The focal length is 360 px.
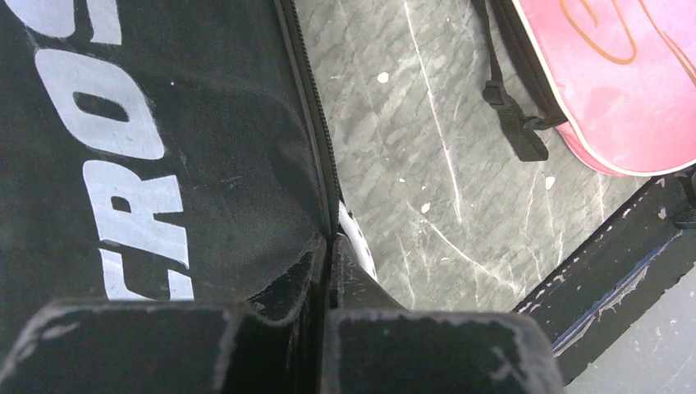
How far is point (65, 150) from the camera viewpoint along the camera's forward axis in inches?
7.55

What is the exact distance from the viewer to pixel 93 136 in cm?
19.2

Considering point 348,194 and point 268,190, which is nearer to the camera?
point 268,190

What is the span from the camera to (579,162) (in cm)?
27.9

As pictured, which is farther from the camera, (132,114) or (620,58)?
(620,58)

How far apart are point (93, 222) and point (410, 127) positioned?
204mm

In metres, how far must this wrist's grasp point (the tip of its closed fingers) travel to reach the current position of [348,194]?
0.091

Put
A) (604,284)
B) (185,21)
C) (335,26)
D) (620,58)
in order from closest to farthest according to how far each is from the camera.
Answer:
(185,21) < (335,26) < (620,58) < (604,284)

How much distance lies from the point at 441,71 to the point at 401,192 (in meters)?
0.084

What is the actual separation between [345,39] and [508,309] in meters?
0.254

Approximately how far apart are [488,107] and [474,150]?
0.031 meters

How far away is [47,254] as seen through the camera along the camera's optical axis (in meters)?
0.206

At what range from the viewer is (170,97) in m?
0.192

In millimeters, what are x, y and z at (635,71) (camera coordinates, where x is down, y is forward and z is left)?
(-85, 232, -191)

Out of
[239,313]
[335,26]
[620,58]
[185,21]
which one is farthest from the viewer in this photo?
[620,58]

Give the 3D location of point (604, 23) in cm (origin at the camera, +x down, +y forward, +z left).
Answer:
(-11.0, 21.8, -16.0)

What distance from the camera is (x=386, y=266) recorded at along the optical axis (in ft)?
0.854

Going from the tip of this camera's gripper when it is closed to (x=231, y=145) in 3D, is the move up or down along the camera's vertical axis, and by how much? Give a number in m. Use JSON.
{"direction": "up", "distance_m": 0.048}

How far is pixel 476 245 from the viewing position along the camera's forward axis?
0.276 m

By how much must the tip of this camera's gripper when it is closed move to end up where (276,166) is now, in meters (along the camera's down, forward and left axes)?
(-0.037, 0.058, 0.035)

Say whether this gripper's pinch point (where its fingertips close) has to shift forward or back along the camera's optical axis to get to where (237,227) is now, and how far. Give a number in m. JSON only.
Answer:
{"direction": "forward", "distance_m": 0.070}

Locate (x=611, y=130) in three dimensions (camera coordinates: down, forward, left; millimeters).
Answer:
(-48, 243, -183)

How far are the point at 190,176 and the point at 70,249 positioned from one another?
0.085 m

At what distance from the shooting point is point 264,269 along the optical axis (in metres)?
0.229

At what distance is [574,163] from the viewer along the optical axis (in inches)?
10.95

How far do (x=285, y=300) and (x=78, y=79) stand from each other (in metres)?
0.183

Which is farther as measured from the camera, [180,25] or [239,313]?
[180,25]
